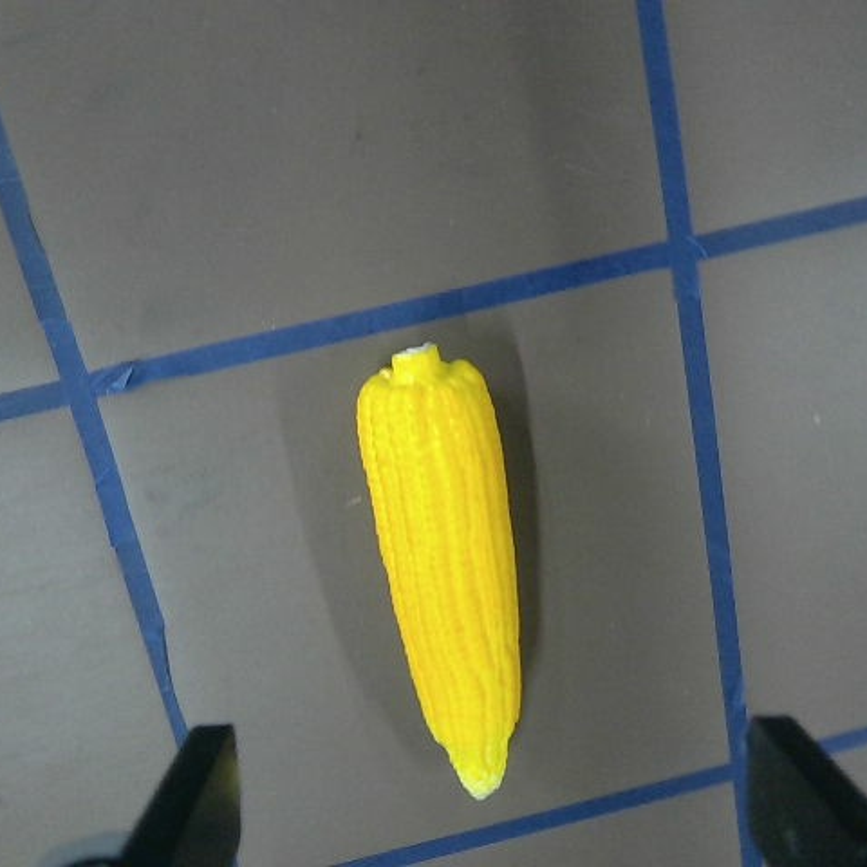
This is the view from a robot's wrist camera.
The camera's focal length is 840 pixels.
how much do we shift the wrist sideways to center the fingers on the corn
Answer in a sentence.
Lining my fingers up with the corn takes a sideways move of 0.008 metres to the left.
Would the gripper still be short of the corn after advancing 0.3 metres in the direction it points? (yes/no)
No
